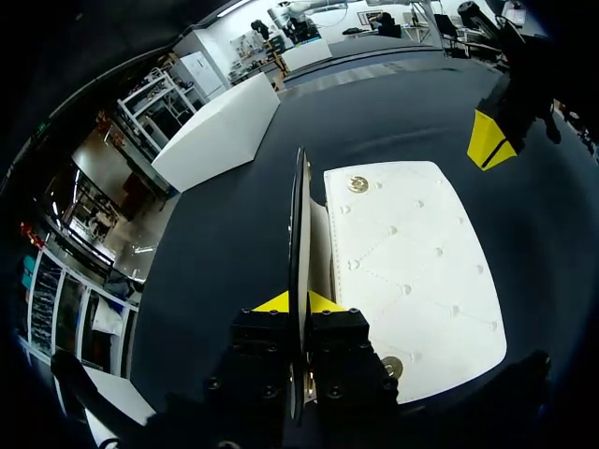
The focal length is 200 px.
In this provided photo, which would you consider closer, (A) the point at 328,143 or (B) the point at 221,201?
(A) the point at 328,143

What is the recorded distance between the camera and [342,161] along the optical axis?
1.046ft

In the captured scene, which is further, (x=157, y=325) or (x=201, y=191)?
(x=201, y=191)

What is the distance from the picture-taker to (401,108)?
13.68 inches

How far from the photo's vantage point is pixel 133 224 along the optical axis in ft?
9.886

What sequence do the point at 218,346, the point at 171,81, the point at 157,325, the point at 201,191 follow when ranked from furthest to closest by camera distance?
1. the point at 171,81
2. the point at 201,191
3. the point at 157,325
4. the point at 218,346

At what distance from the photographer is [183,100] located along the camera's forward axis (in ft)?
9.188

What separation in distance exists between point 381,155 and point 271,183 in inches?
7.95

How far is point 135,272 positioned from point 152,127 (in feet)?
7.729

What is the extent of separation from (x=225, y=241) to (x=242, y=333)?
275 millimetres

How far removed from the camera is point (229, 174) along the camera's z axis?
1.534ft

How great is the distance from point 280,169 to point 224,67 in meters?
5.241

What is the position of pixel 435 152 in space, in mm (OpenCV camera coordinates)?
(217, -111, 246)

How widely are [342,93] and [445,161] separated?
0.423 metres

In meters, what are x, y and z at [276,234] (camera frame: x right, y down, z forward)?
(-0.033, 0.016, 0.288)

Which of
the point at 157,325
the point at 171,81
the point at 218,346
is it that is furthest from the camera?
the point at 171,81

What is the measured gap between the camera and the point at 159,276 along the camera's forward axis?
36.9 cm

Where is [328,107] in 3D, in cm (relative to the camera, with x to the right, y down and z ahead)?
(8.1, -31.6, 47.1)

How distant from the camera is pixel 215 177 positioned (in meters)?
0.499

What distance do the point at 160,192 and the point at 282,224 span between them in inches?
147.88

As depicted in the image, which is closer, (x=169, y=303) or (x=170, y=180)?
(x=169, y=303)

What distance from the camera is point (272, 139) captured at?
0.478 meters

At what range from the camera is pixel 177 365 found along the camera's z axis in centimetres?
21.7
